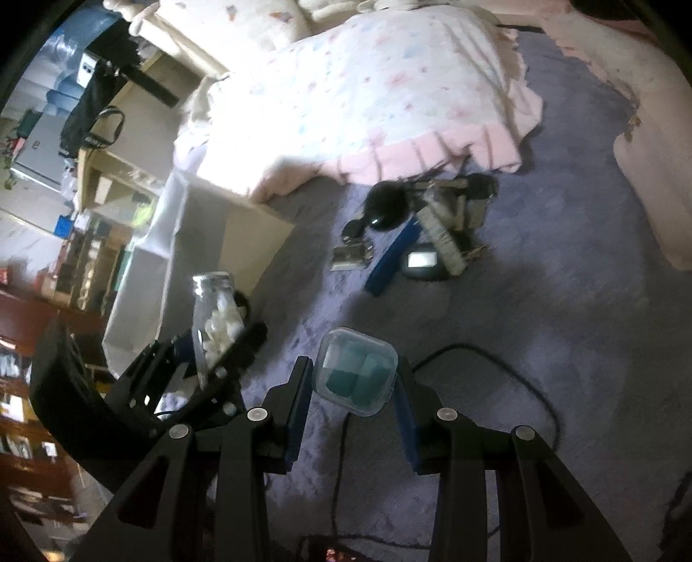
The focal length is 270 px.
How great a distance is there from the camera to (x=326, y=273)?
0.978 feet

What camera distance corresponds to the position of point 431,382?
214mm

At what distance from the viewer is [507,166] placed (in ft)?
0.655

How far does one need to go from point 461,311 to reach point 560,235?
0.121 m

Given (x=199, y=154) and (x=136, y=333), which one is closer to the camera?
(x=136, y=333)

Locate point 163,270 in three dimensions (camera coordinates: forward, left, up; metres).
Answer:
(0.369, 0.321, 0.044)

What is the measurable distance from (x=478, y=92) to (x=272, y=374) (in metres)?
0.391

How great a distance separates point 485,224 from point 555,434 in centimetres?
20.0

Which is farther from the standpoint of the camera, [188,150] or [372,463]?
[188,150]

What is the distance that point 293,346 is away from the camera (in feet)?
0.964

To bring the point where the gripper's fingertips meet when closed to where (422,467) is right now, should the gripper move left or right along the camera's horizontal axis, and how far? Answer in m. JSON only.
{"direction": "right", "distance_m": 0.019}

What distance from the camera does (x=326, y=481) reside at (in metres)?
0.232

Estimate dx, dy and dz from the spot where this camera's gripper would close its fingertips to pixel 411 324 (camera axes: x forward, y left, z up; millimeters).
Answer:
(108, -52, 11)

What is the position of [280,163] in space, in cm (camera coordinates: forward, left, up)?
(35.4, 10.8, 19.8)

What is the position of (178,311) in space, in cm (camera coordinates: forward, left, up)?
(22.0, 17.0, -1.4)

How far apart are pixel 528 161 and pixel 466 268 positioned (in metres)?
0.141

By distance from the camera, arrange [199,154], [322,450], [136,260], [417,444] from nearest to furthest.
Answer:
[417,444]
[322,450]
[136,260]
[199,154]

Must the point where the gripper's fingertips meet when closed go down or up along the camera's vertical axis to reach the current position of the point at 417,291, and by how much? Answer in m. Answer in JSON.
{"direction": "up", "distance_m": 0.041}

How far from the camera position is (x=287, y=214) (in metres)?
0.361

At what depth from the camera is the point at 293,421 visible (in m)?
0.077

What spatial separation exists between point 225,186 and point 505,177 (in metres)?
0.460

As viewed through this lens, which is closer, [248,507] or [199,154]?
[248,507]

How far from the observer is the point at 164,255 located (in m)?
0.353

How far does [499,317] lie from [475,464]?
0.175m

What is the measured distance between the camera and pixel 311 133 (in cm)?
31.7

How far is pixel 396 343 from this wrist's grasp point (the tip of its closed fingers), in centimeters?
11.7

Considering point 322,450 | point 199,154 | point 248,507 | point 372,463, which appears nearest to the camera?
point 248,507
